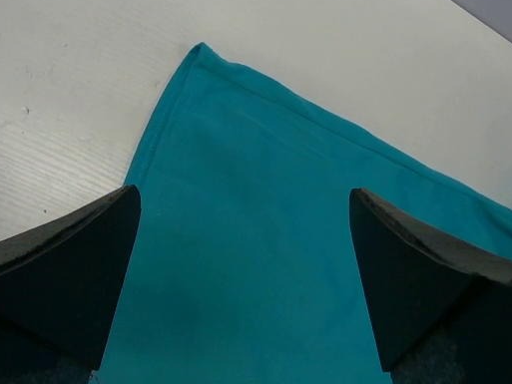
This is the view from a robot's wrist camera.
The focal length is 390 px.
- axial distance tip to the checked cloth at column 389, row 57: No checked cloth in this image
- the teal-blue cloth at column 260, row 235 depth estimate: 12.0 inches
